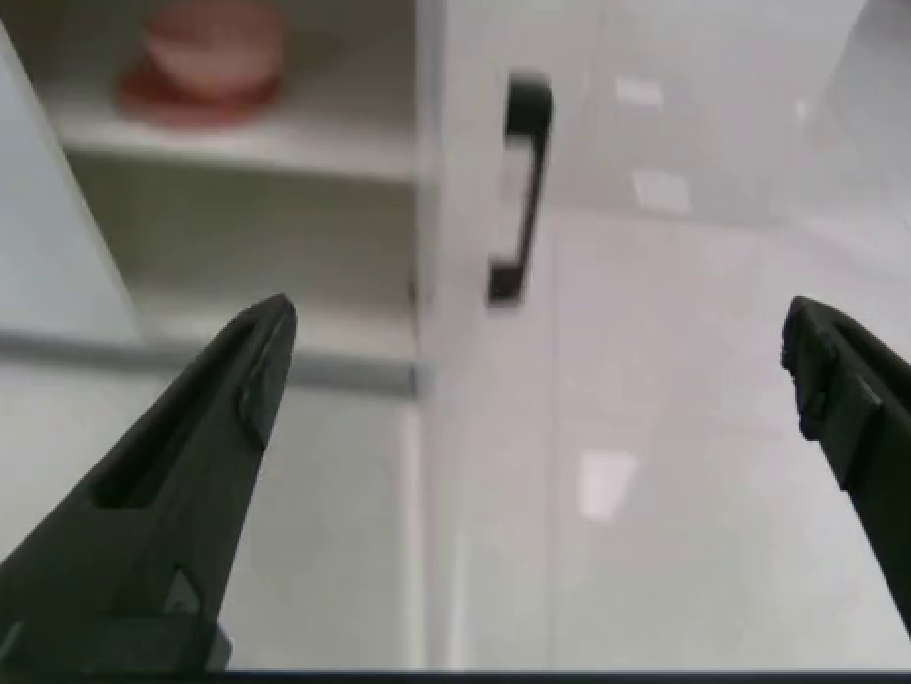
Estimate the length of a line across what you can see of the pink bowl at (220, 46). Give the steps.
Physical size ≈ 13.2 cm
Edges: (145, 46), (283, 46)
Size in the image = 283 − 145 = 138 px
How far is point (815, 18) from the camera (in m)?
1.032
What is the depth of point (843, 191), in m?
1.349
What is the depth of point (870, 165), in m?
1.422
